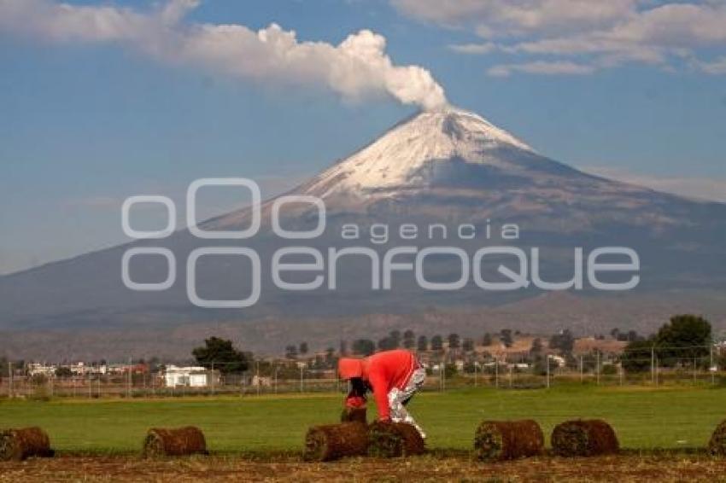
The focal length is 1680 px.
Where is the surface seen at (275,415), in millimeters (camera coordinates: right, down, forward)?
(-2874, 5707, 55125)

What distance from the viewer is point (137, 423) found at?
1949 inches

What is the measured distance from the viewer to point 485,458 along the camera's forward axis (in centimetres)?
2423

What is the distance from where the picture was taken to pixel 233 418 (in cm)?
5238

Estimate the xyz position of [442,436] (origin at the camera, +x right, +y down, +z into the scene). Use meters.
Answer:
(1.58, 3.90, 33.59)

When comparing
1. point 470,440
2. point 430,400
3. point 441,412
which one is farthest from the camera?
point 430,400

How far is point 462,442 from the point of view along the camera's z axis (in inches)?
1199

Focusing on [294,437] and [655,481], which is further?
[294,437]

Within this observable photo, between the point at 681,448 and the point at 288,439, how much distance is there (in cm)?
1040

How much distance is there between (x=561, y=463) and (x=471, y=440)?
24.9ft

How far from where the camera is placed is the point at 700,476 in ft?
70.1

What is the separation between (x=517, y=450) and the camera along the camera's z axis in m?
24.4

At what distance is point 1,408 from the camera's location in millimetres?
72750

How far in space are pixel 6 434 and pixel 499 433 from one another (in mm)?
8315

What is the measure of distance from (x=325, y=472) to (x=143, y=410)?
45186 millimetres

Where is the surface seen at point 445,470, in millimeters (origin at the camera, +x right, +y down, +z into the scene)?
(1124, 3129, 22906)

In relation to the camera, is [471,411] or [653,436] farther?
[471,411]

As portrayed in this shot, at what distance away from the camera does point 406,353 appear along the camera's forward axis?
26328 millimetres

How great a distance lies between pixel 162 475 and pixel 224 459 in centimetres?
259

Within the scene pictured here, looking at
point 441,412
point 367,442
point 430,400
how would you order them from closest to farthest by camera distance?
1. point 367,442
2. point 441,412
3. point 430,400

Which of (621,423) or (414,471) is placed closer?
(414,471)

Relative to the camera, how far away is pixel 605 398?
63781 mm

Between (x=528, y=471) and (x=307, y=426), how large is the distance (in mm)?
21075
